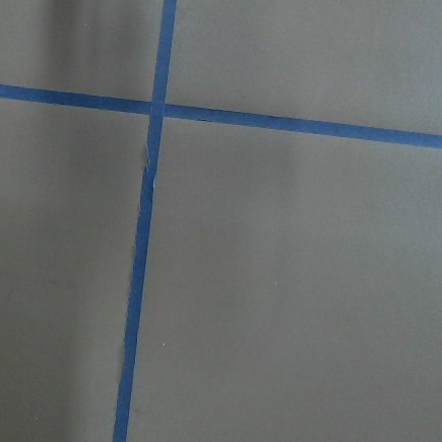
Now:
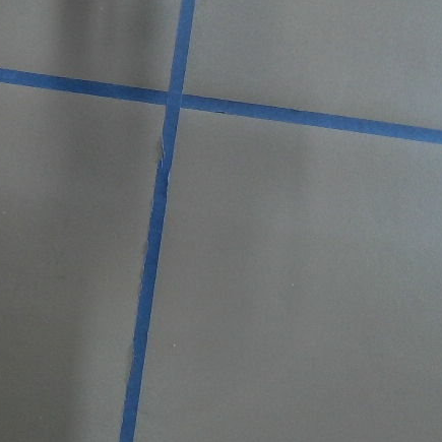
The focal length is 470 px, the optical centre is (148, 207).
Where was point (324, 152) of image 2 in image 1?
[302, 156]
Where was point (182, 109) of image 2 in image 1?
[165, 118]
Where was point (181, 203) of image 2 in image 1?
[166, 208]
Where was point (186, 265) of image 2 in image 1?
[173, 267]
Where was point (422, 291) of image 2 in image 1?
[400, 286]
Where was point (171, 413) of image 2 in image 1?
[162, 410]
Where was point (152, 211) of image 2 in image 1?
[139, 216]
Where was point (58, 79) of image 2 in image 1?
[46, 93]
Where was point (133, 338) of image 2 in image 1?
[124, 339]
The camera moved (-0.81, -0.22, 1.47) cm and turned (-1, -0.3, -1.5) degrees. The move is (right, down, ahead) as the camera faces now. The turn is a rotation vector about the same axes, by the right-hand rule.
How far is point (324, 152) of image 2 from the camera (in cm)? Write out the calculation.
Match in image 1: (302, 156)
Lens distortion: small
Corrected for the turn = (302, 156) rotated by (1, 0.3, 1.5) degrees = (306, 152)
Parallax in x = 306 - 324 = -18 px
Pixels from centre = 306 - 148 = 158 px
Depth = (focal length * move right - pixels from centre * move ahead) / parallax = (470 * (-0.81) - 158 * 1.47) / (-18) = (-380.7 - 232.26) / (-18) = -612.96 / (-18) = 34.1 cm
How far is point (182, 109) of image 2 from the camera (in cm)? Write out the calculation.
Match in image 1: (165, 118)
Lens distortion: small
Corrected for the turn = (165, 118) rotated by (1, 0.3, 1.5) degrees = (170, 110)
Parallax in x = 170 - 182 = -12 px
Pixels from centre = 170 - 148 = 22 px
Depth = (focal length * move right - pixels from centre * move ahead) / parallax = (470 * (-0.81) - 22 * 1.47) / (-12) = (-380.7 - 32.34) / (-12) = -413.04 / (-12) = 34.4 cm
